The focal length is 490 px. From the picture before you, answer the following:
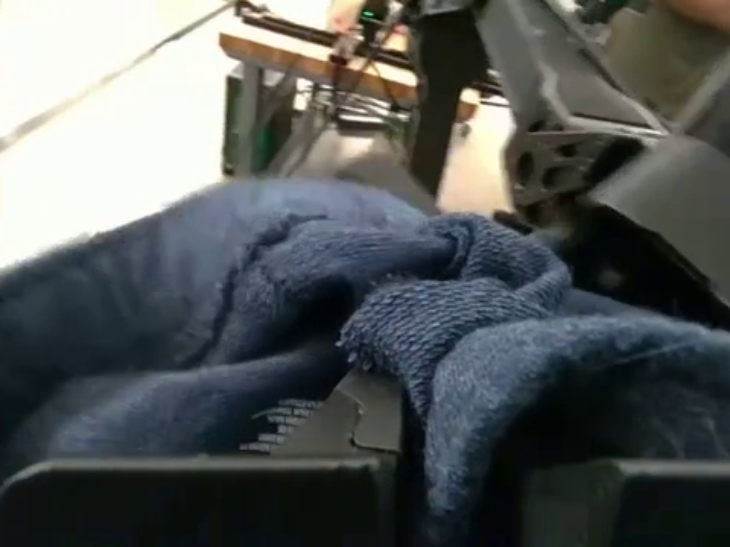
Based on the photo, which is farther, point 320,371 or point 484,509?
point 320,371

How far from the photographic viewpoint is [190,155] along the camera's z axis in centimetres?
222.0

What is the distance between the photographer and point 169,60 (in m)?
2.93

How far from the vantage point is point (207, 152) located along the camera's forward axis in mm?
2272

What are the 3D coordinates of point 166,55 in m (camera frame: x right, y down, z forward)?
(-1.187, -1.306, 2.957)

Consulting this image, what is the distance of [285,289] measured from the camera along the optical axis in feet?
0.39

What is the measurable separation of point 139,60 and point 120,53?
108 mm

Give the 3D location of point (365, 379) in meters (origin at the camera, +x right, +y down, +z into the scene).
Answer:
(0.000, 0.017, 0.081)

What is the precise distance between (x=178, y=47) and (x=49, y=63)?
0.77 metres

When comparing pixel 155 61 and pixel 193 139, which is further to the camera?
pixel 155 61

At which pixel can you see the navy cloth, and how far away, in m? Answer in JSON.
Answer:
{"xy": [405, 342], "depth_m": 0.084}

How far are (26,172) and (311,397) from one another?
2.25m

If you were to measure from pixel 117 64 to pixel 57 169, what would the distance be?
1077mm

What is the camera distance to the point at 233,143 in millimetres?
1730

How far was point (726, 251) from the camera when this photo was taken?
11.7cm

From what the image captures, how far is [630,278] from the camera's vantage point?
0.432ft

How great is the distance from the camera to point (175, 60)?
2947mm

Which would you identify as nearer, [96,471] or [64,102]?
[96,471]
